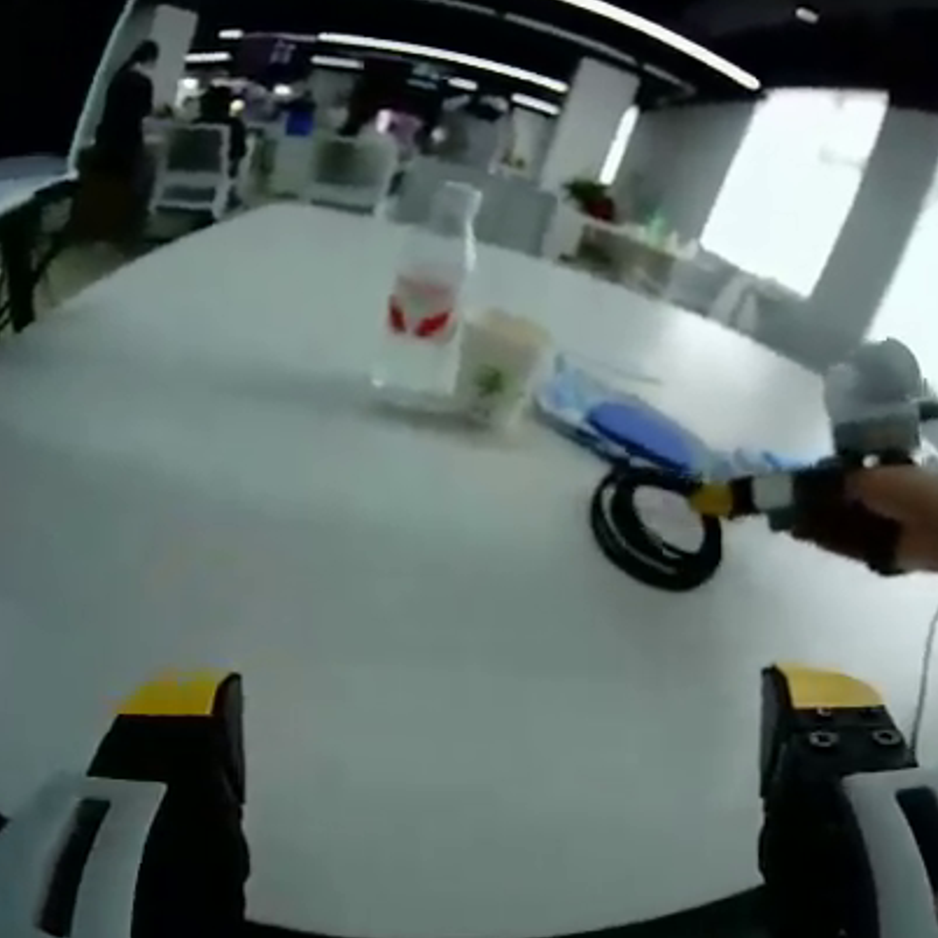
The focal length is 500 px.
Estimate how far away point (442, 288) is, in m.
0.327
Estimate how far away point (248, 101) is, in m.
2.406
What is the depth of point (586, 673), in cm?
23.8
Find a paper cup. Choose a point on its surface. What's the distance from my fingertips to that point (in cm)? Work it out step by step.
Where the fingertips would meet: pixel (476, 658), depth ≈ 12.4 cm
Paper cup: pixel (502, 348), depth ≈ 35.2 cm
Forward = object depth - fingertip depth = 35.2 - 12.4 = 22.8 cm
Right of the fingertips ≈ 1.4 cm
Down from the fingertips ≈ -13.6 cm
Distance = √(forward² + right² + down²) = √(22.8² + 1.4² + (-13.6)²) = 26.6 cm
